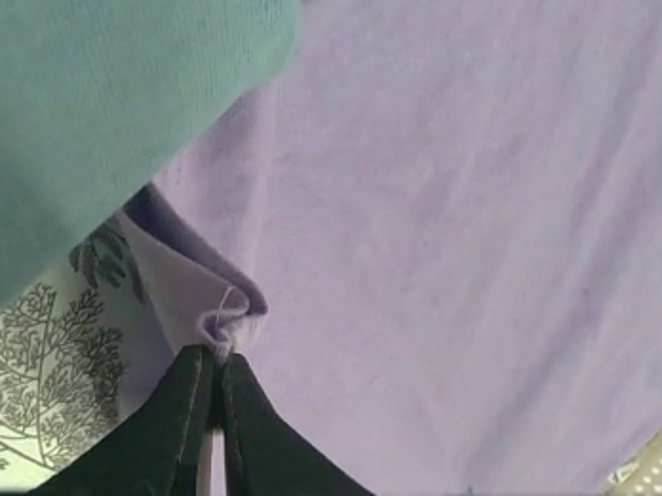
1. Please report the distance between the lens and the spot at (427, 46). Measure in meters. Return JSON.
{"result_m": 0.237}
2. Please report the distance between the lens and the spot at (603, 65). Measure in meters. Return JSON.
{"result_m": 0.307}
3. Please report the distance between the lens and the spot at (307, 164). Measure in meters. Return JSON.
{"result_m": 0.228}
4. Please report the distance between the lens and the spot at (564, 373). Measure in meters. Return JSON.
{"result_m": 0.458}
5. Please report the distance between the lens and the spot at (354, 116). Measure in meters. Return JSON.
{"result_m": 0.231}
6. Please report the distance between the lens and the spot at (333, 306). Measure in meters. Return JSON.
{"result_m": 0.268}
